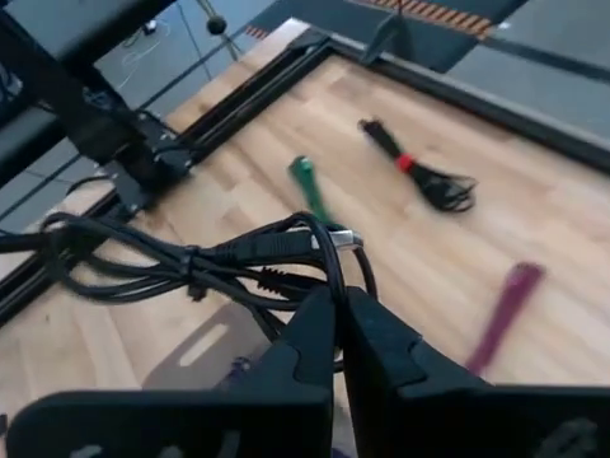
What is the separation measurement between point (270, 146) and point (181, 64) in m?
2.480

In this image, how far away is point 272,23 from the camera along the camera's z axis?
2723mm

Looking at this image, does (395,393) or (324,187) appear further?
(324,187)

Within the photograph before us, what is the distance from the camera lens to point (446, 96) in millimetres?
556

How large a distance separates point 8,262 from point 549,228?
0.816 meters

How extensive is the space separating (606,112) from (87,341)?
1.813 meters

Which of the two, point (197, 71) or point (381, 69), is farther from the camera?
point (197, 71)

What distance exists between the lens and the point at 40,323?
1.981ft

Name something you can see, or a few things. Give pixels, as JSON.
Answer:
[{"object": "black cable", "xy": [215, 269]}]

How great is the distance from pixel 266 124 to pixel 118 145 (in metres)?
0.228

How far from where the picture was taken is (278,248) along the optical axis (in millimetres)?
141

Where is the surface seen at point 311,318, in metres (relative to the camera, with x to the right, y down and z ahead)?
(0.001, 0.018, 0.083)

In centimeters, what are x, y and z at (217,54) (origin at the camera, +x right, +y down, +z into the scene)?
(-56.8, -113.9, 268.0)

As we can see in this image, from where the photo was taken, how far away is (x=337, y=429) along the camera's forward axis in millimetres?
378

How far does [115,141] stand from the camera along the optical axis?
22.58 inches

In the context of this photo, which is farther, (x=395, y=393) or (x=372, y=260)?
(x=372, y=260)

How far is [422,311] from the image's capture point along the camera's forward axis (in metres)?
0.417

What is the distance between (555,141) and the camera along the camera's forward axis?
0.458 meters
